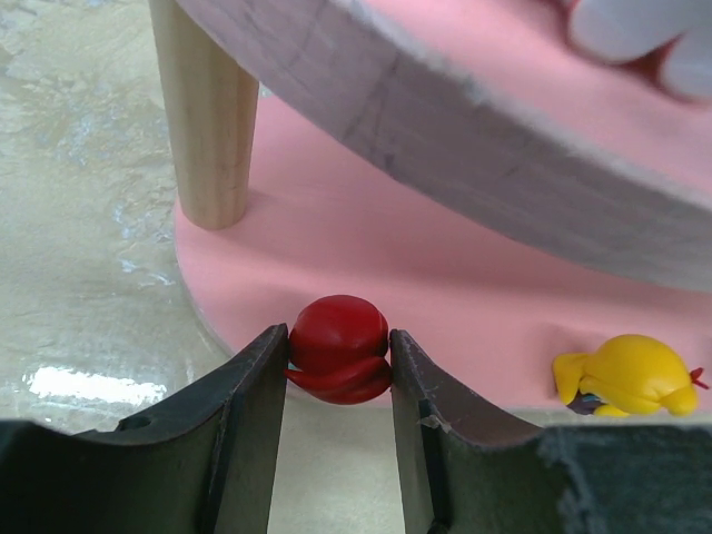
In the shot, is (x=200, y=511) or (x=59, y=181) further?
(x=59, y=181)

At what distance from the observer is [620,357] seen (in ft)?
0.601

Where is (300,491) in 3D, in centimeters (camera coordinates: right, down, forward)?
(-2.8, 9.8, 19.2)

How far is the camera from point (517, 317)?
0.745ft

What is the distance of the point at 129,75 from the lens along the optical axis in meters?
0.249

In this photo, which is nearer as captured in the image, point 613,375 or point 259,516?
point 259,516

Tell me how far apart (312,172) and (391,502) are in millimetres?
165

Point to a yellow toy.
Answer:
(629, 376)

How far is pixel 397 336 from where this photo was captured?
0.136m

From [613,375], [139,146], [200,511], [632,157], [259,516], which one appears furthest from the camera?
[139,146]

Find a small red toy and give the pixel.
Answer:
(339, 347)

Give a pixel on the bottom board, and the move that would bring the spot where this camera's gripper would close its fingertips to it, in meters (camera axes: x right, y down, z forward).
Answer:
(423, 245), offset (0.040, -0.038, 0.079)

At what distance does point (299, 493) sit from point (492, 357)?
0.360 ft

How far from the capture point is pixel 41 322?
0.617 feet

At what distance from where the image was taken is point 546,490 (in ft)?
0.131

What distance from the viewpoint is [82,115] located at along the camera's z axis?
231mm

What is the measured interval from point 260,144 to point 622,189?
0.206 metres

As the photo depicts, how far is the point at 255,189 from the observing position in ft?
0.689

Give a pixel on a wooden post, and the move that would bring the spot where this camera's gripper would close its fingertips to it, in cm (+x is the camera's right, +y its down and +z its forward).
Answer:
(211,122), offset (-3.8, -7.0, -1.5)

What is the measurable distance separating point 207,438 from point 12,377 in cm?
16.6

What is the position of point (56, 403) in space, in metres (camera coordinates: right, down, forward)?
(-0.127, 0.055, 0.178)
